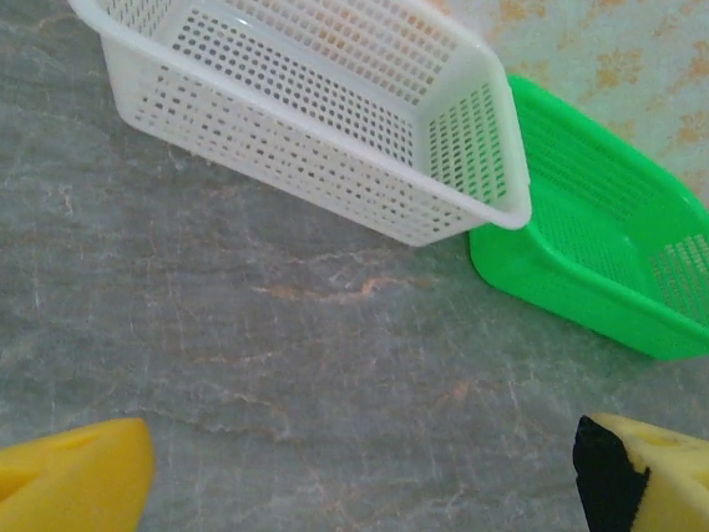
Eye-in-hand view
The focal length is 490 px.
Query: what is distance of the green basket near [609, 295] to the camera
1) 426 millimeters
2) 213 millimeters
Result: 1)
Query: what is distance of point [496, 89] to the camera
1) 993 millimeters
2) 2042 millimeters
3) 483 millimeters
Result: 3)
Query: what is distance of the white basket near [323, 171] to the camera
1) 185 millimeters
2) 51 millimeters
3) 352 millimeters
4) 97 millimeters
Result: 3)
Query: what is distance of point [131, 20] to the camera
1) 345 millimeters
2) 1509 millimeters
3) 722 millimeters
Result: 1)
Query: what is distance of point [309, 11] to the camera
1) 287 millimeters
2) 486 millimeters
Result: 2)
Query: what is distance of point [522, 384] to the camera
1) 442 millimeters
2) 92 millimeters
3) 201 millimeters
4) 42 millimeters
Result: 1)
